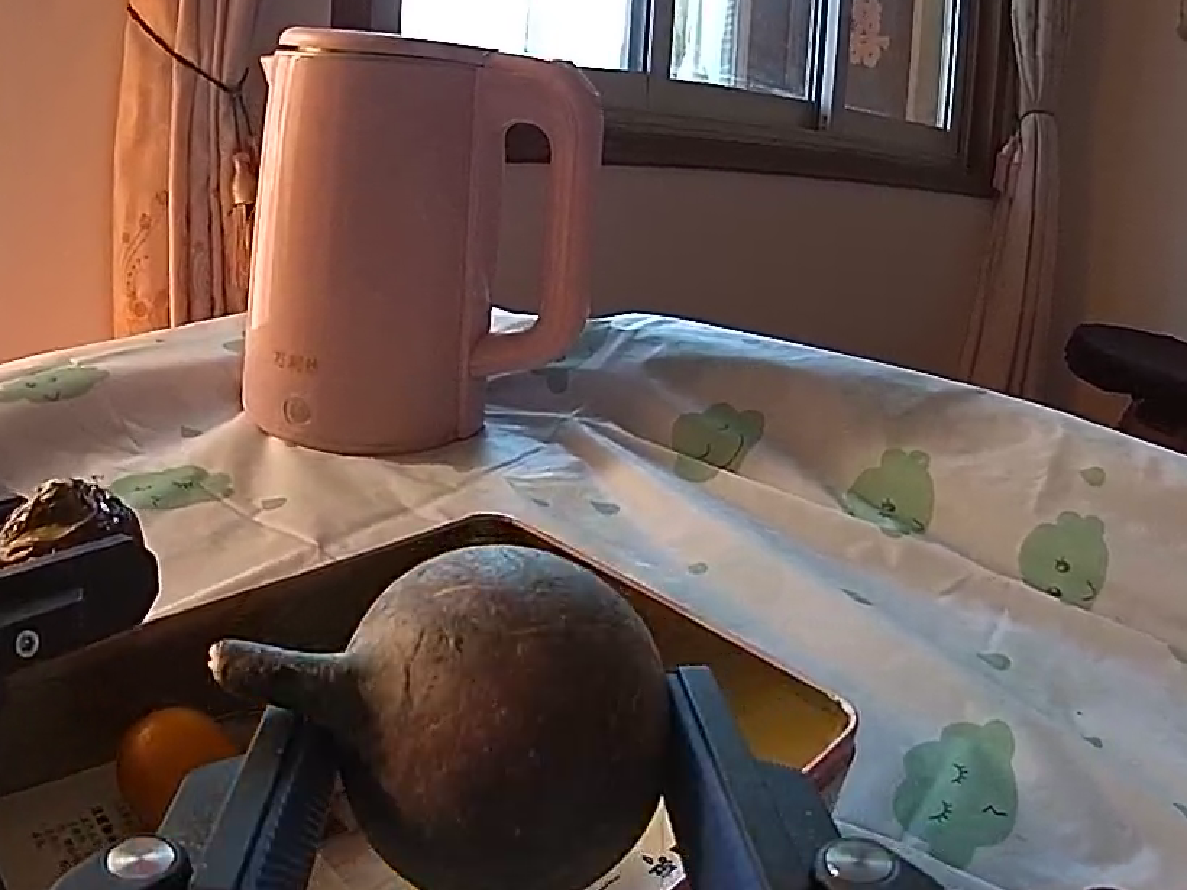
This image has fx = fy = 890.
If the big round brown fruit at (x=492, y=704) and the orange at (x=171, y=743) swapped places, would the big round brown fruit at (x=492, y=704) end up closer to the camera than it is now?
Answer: No
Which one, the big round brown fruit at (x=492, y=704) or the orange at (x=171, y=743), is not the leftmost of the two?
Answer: The big round brown fruit
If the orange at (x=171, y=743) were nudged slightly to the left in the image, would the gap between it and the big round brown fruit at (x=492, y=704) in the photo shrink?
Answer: No
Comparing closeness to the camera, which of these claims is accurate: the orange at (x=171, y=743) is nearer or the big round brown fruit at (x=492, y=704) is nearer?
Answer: The big round brown fruit is nearer
